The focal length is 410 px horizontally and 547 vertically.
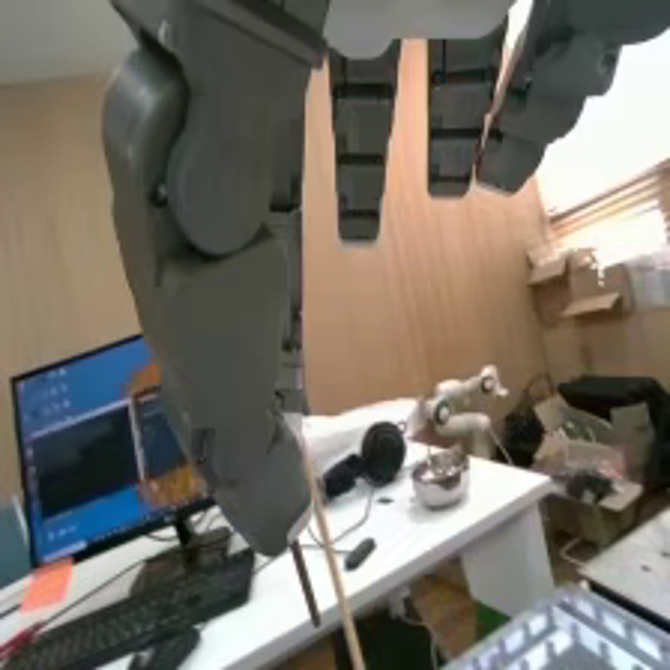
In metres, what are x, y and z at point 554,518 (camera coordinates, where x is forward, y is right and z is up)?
(2.025, 1.072, -0.696)

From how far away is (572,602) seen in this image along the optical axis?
33.9cm

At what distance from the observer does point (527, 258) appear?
3188 mm

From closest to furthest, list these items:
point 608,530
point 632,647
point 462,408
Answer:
point 632,647 < point 608,530 < point 462,408

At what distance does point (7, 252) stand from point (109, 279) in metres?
0.529

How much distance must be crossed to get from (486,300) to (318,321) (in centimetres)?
130.9

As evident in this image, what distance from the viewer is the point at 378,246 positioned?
275.2 centimetres

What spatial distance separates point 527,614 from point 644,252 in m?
2.857

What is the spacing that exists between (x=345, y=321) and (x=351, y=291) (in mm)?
155

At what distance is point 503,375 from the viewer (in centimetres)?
303.5

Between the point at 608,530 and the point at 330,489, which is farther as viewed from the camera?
the point at 608,530

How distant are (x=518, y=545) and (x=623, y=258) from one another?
2558 millimetres

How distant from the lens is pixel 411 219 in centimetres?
286.8

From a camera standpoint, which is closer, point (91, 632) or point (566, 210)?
point (91, 632)

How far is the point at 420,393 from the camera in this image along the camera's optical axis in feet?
9.051

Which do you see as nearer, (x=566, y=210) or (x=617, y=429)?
(x=617, y=429)

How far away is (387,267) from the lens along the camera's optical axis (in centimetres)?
276.2

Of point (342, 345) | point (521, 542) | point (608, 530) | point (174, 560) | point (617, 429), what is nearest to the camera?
point (521, 542)

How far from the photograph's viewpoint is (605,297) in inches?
104.26

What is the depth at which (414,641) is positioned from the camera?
0.884 metres

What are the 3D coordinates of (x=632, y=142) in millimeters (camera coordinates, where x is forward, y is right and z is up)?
(2570, 1855, 913)

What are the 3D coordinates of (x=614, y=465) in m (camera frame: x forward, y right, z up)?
(1.805, 1.223, -0.441)

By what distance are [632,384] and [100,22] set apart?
3.161 m
